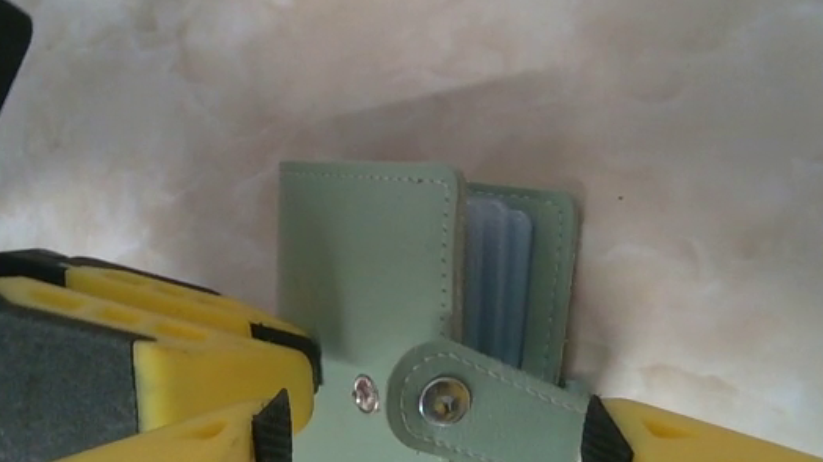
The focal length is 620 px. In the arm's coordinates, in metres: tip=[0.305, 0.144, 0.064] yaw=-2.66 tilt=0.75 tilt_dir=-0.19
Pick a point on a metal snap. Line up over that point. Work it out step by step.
Metal snap: at (443, 404)
Spot straight below the gripper: (546, 368)
Offset right in the image ≈ -0.014 m
Offset up in the image ≈ -0.006 m
Image right, in the arm's axes = (cos(yaw), sin(yaw)) = (cos(-2.66), sin(-2.66)) = (-0.886, -0.463)
Image up, in the arm's axes = (-sin(yaw), cos(yaw)) = (0.463, -0.886)
Move = offset right × image right + offset up × image up = -0.014 × (-0.886, -0.463) + (-0.006) × (0.463, -0.886) = (0.010, 0.012) m
New position = tip + move = (0.305, 0.144) + (0.010, 0.012) = (0.315, 0.156) m
Distance to move = √(0.010² + 0.012²) = 0.016 m
Lined up already (within 0.02 m)? 0.016 < 0.02, so yes
